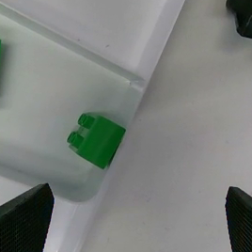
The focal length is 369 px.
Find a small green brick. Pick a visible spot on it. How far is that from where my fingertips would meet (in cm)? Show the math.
Where the fingertips would meet: at (137, 191), depth ≈ 14.9 cm
Small green brick: at (95, 139), depth ≈ 25.5 cm
Ahead = object depth - fingertip depth = 25.5 - 14.9 = 10.6 cm
Right of the fingertips ≈ -3.3 cm
Down from the fingertips ≈ -2.4 cm
Distance = √(ahead² + right² + down²) = √(10.6² + (-3.3)² + (-2.4)²) = 11.4 cm
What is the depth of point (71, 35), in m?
0.276
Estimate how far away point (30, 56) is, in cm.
26.8
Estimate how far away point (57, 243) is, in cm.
29.9
